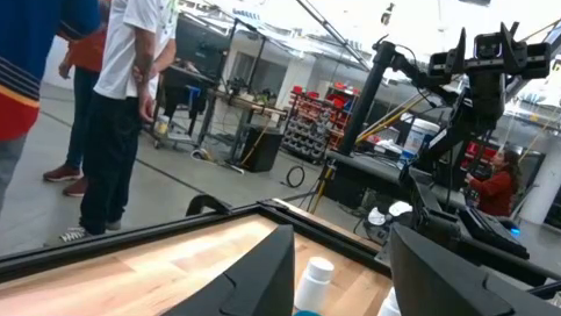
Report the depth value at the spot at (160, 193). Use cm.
307.8
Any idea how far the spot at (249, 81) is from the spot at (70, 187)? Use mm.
3240
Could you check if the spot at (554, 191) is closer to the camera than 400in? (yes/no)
yes
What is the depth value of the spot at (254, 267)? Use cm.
7.7
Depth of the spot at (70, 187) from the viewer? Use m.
2.733
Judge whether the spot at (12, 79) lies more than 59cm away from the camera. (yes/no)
yes
